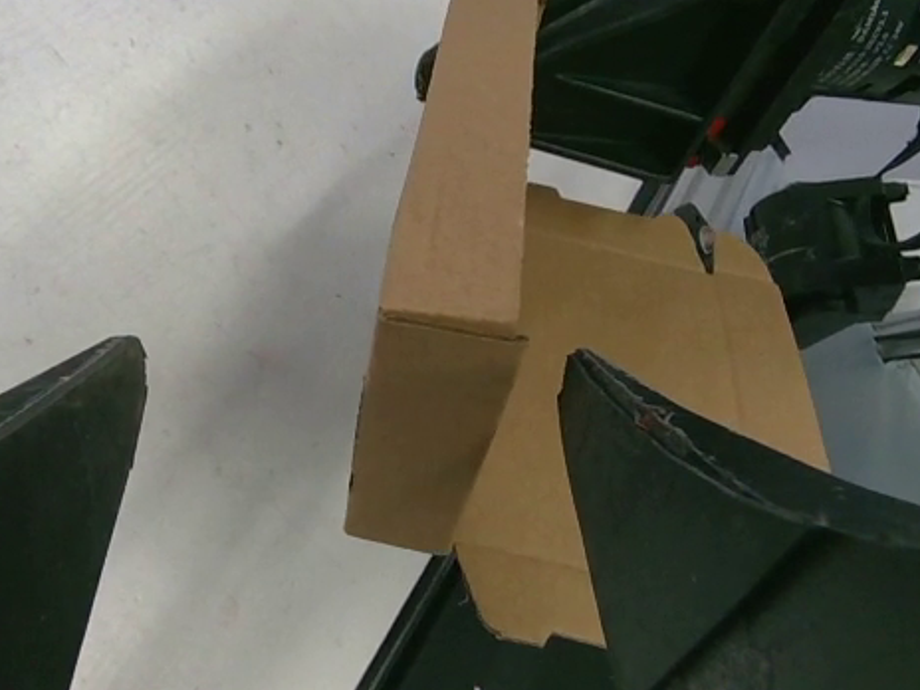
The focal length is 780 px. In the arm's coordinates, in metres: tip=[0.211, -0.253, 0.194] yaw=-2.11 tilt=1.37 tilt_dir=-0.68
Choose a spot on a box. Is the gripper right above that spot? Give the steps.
Box: at (508, 274)
Going straight down, the gripper lands at: (348, 362)
Gap right in the image ≈ 0.012 m
Gap up in the image ≈ 0.011 m
Image right, in the arm's axes = (cos(yaw), sin(yaw)) = (cos(-2.11), sin(-2.11)) = (-0.513, -0.858)
Image up, in the arm's axes = (-sin(yaw), cos(yaw)) = (0.858, -0.513)
Move = gap right × image right + gap up × image up = 0.012 × (-0.513, -0.858) + 0.011 × (0.858, -0.513) = (0.003, -0.016) m
New position = tip + move = (0.211, -0.253) + (0.003, -0.016) = (0.214, -0.269) m
Length of the move = √(0.003² + (-0.016)²) = 0.016 m
Lined up (within 0.02 m)? 0.016 < 0.02, so yes
